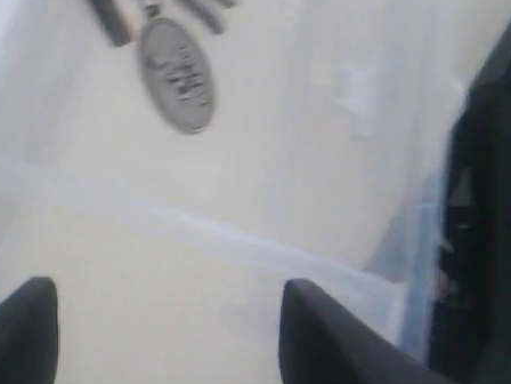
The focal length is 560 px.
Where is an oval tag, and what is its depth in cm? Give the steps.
Location: (177, 73)
Edges: (149, 19), (203, 127)
Size in the image = √((203 - 149)² + (127 - 19)²) = 121 px
Physical size ≈ 7.6 cm
Depth = focal length · physical size / size in the image = 560 · 7.6 / 121 = 35.2 cm
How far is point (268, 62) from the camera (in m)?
0.370
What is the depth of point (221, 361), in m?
0.324
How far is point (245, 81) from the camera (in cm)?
36.3
